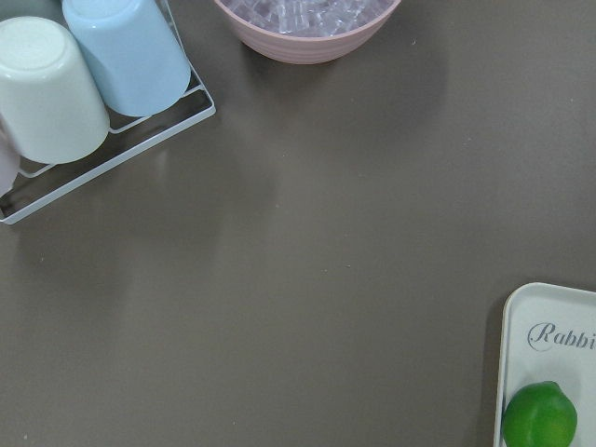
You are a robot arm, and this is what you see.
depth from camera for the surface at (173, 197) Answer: 422 mm
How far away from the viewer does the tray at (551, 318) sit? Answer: 413 mm
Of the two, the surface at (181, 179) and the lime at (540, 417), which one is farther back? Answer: the surface at (181, 179)
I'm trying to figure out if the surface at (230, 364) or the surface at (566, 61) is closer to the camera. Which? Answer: the surface at (230, 364)
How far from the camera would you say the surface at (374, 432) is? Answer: 386 mm
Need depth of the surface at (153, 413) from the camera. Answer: 380 mm
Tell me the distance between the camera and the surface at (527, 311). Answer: 413 mm
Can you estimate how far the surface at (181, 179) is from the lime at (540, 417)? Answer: 380 mm
